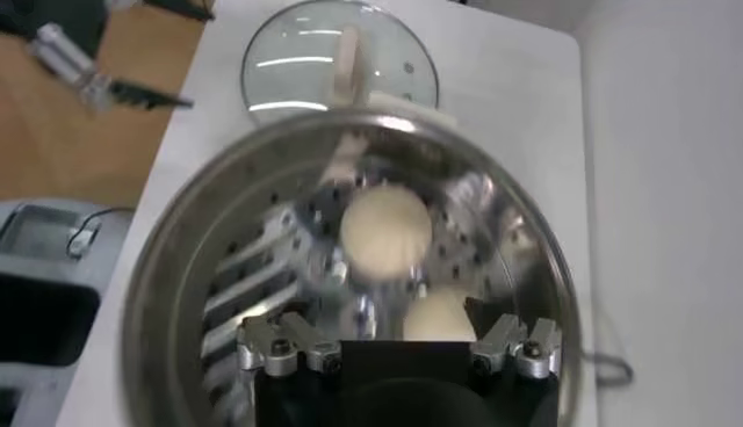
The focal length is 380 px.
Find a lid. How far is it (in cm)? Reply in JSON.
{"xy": [287, 74], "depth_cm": 53.8}
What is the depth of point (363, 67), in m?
0.550
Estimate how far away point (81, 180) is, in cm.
108.6
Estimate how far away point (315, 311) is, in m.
0.301
